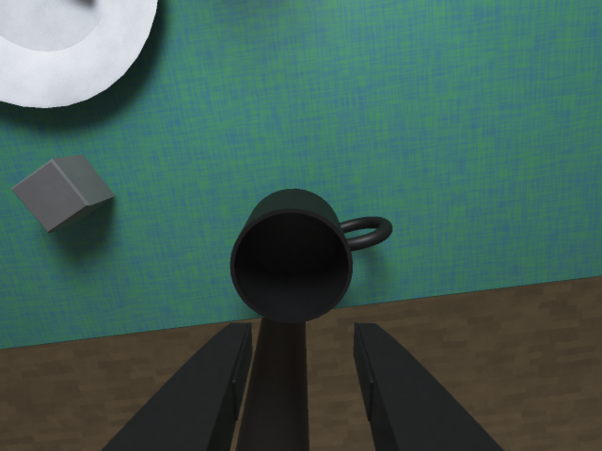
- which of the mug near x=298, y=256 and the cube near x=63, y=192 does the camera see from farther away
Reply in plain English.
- Seen from the camera, of the mug near x=298, y=256 and the cube near x=63, y=192 the further one is the mug.
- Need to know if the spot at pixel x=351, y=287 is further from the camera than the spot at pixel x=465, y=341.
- No
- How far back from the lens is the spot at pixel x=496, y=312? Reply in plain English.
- From where the picture was taken, the spot at pixel x=496, y=312 is about 1.25 m away.
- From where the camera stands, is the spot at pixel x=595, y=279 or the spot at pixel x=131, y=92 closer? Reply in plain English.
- Checking the spot at pixel x=595, y=279 against the spot at pixel x=131, y=92, the one with less depth is the spot at pixel x=131, y=92.
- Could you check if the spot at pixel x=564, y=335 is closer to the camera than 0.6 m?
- No
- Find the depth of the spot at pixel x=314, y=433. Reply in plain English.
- The range from the camera to the spot at pixel x=314, y=433 is 1.39 m.
